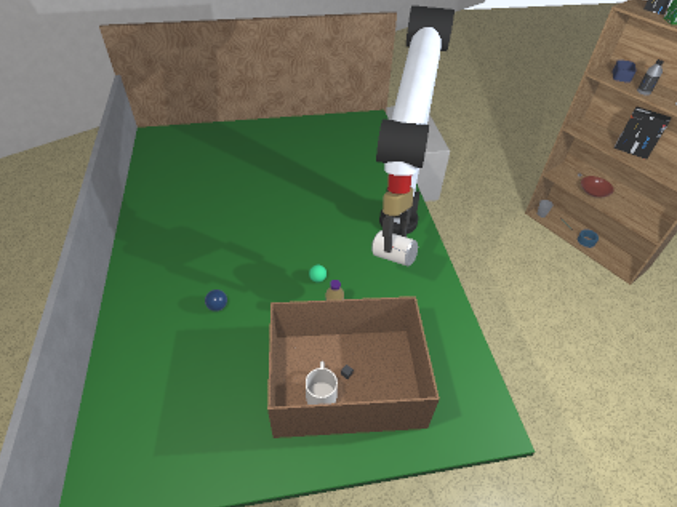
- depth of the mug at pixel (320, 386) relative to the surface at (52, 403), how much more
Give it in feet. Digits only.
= 0.6
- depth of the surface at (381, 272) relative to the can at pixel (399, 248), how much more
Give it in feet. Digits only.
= 1.0
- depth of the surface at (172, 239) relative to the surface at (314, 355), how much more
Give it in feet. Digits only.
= 1.0
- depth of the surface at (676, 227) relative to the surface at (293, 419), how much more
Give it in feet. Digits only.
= 4.2
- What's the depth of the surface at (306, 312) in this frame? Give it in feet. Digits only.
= 4.4
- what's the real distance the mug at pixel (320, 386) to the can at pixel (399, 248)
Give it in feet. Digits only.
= 1.4
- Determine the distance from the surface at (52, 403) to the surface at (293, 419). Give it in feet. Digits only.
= 1.9
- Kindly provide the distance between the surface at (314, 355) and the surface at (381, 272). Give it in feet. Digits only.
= 1.3
